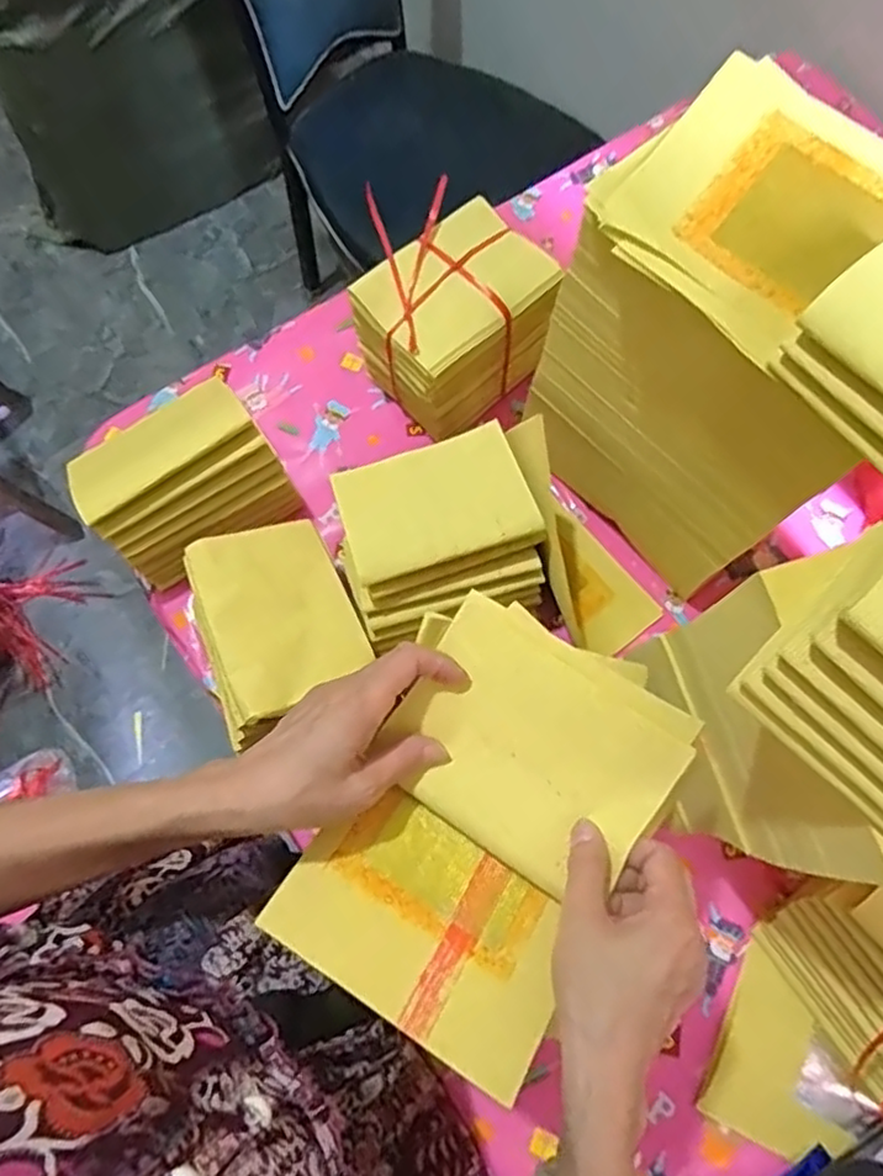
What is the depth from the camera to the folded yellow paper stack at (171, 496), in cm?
66.9
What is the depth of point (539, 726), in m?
0.422
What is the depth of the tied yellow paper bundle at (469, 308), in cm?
70.8
